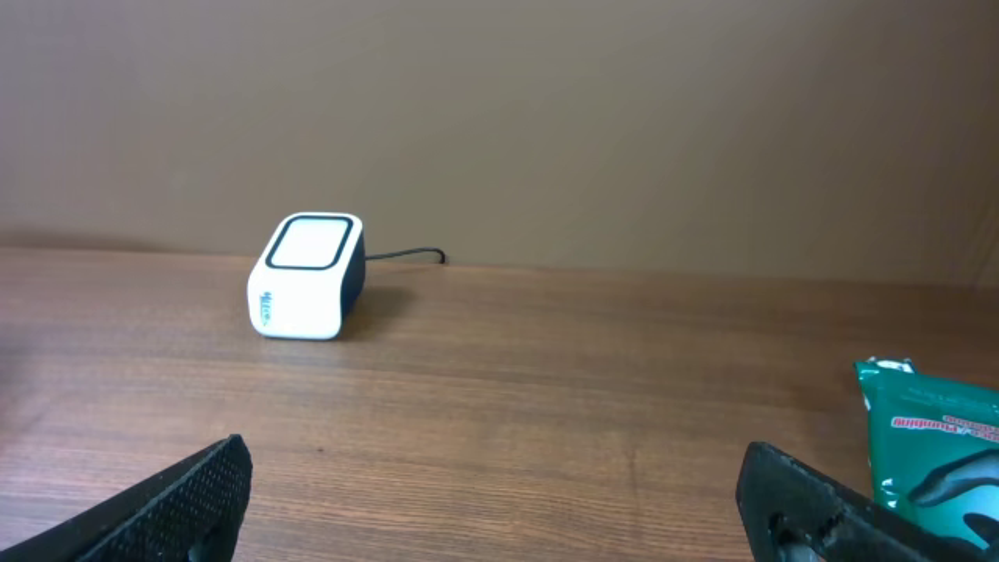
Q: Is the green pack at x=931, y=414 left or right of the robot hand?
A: right
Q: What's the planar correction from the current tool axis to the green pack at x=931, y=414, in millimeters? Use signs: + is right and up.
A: 273, -137
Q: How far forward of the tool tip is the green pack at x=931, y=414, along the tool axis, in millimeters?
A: 182
